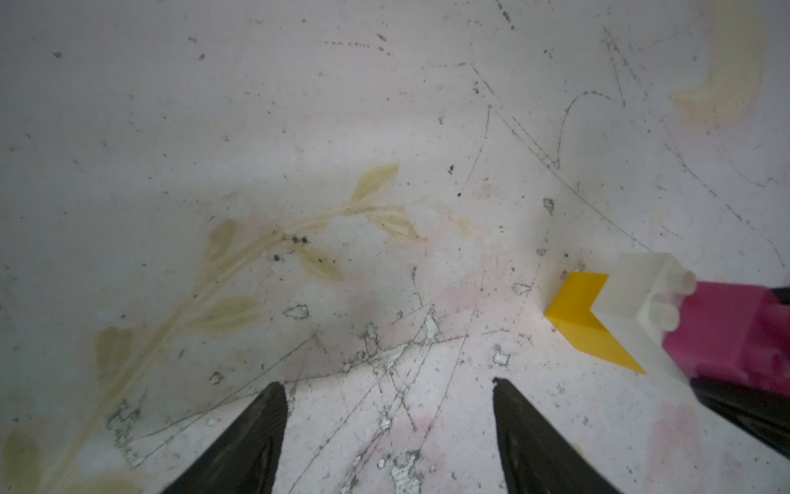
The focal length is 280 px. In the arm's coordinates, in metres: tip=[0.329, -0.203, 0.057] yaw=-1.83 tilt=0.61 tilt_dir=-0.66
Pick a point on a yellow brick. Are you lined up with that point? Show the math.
Yellow brick: pixel (569, 314)
Spot straight below the gripper: (368, 359)
Error right in the picture ≈ 0.107 m
Error up in the picture ≈ 0.017 m
Picture right, in the arm's axes = (cos(yaw), sin(yaw)) = (cos(-1.83), sin(-1.83)) = (-0.256, -0.967)
Picture up, in the arm's axes = (-sin(yaw), cos(yaw)) = (0.967, -0.256)
Move = error right × picture right + error up × picture up = 0.107 × (-0.256, -0.967) + 0.017 × (0.967, -0.256) = (-0.011, -0.108) m
Goal = tip + move = (0.329, -0.203) + (-0.011, -0.108) = (0.318, -0.311) m
Length of the move = √((-0.011)² + (-0.108)²) = 0.109 m
Lined up (within 0.02 m)? 0.109 ≥ 0.02, so no
